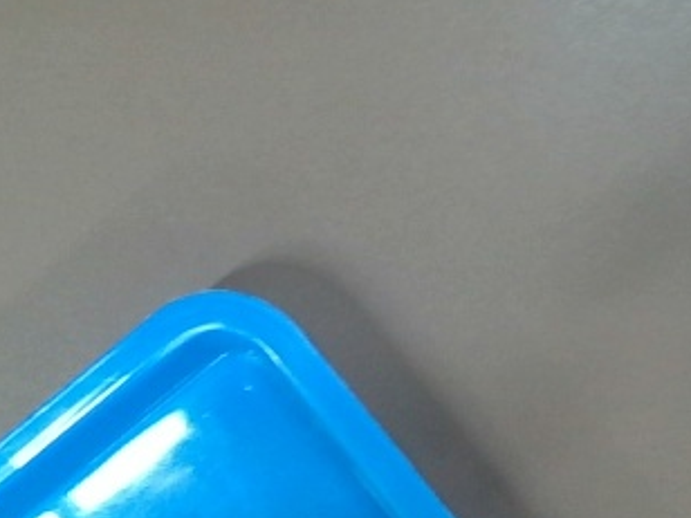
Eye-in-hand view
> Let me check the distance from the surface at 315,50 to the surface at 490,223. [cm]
~9.0 centimeters
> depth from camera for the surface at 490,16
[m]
About 0.313 meters from the camera.
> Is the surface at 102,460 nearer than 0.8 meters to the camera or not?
yes
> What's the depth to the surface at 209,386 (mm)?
Close to 335 millimeters.
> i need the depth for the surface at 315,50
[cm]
The camera is 32.4 centimeters from the surface at 315,50.
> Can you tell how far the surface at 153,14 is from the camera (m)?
Close to 0.334 meters.
